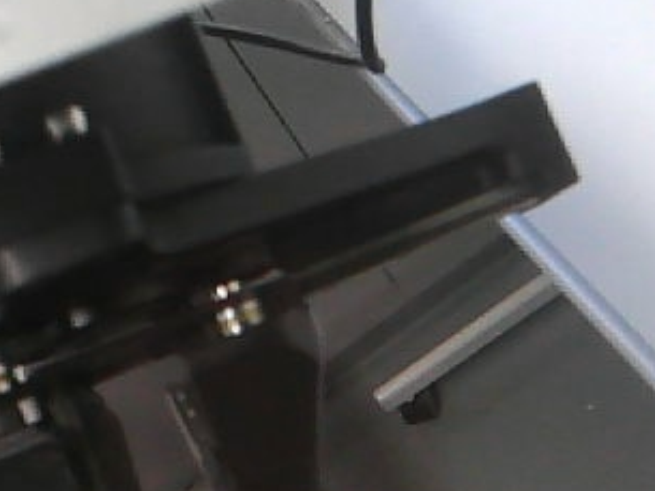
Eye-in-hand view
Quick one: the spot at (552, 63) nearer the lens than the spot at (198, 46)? No.
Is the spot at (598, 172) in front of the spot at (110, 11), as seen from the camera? No.
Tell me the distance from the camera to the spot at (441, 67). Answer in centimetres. 63.3
